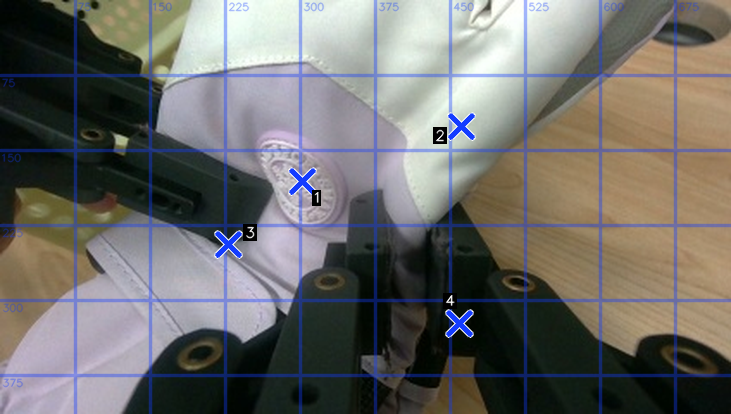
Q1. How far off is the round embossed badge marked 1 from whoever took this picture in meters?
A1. 0.092 m

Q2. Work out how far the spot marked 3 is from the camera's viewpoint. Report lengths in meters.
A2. 0.105 m

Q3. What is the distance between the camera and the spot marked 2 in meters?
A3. 0.074 m

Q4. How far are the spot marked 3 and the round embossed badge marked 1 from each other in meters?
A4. 0.031 m

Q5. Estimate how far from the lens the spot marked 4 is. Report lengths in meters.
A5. 0.079 m

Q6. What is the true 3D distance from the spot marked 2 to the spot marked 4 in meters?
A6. 0.041 m

